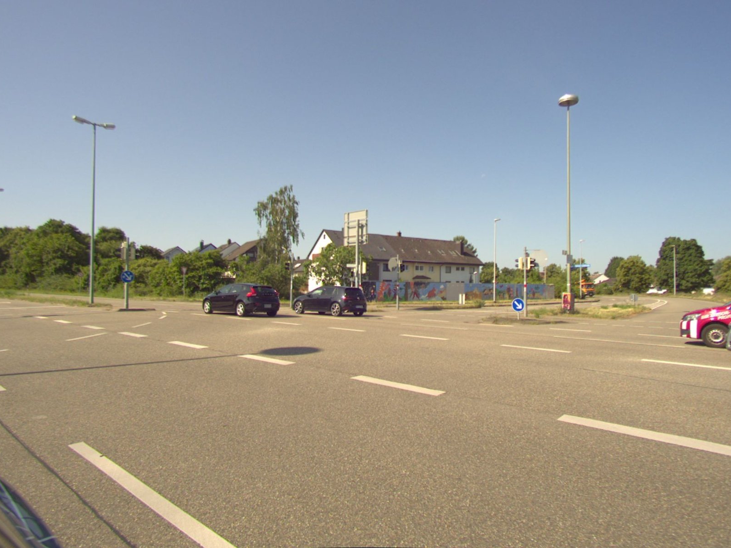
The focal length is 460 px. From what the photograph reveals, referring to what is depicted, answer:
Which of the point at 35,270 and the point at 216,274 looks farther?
the point at 35,270

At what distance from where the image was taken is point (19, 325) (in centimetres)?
1539

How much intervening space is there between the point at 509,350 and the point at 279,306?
1104cm

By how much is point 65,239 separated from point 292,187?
161 feet

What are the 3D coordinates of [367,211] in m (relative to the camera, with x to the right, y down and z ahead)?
(0.10, -3.75, 28.11)

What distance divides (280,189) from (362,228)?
85.3ft

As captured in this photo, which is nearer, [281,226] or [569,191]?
[569,191]

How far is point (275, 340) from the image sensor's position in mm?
10972

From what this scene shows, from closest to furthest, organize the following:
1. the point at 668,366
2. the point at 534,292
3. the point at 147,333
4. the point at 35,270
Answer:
the point at 668,366
the point at 147,333
the point at 534,292
the point at 35,270

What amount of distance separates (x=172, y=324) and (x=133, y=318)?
10.6ft

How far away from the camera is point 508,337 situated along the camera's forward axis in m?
12.9

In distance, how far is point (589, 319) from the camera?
2286 cm

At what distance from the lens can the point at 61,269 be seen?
236 ft

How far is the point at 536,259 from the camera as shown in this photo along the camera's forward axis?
23.9 m

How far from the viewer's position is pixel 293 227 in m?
55.6

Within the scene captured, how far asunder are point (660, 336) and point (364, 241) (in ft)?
55.8

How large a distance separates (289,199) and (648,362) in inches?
1836

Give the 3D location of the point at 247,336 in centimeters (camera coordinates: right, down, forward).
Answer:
(-301, 156, 1166)

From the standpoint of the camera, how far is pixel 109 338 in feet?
37.9

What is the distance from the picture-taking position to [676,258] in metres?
78.3

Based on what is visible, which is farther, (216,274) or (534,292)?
(534,292)

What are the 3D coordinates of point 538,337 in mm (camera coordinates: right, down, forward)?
(5099, 1805, 13349)

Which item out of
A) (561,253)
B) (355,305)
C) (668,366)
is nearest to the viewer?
(668,366)
